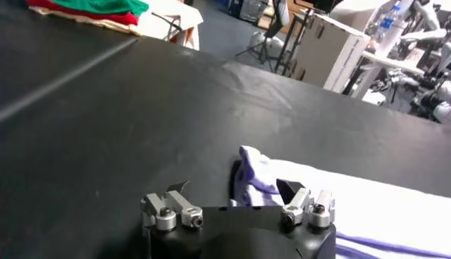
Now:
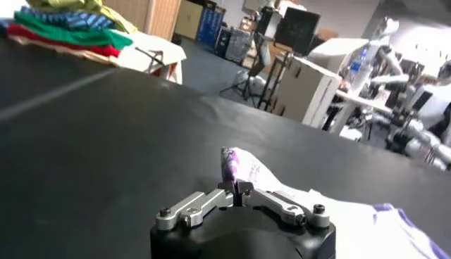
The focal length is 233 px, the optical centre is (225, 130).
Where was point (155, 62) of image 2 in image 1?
[173, 28]
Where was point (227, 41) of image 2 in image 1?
[241, 0]
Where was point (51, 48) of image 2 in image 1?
[71, 19]
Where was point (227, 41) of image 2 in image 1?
[242, 0]
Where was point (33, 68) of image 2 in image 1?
[59, 41]
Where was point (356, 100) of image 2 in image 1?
[384, 61]
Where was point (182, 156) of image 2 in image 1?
[212, 128]
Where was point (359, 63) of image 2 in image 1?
[391, 19]
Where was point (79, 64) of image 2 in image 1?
[100, 34]
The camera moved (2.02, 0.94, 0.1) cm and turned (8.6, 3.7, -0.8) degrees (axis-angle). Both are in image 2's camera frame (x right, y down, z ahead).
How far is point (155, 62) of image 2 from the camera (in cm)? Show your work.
Same point in image 1: (173, 28)
Lens distortion: small
Without the rotation = (173, 28) rotated by (-8.6, -3.7, 0.8) degrees = (161, 65)
Shift in x = 161 - 155 = 6 px, too small to triangulate
Depth by eye ≈ 76.8 cm
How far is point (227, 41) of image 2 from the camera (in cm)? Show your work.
Same point in image 1: (241, 0)
Lens distortion: small
Without the rotation = (241, 0) rotated by (-8.6, -3.7, 0.8) degrees = (227, 43)
Shift in y = 43 - 41 = 2 px, too small to triangulate
Depth by eye ≈ 564.3 cm
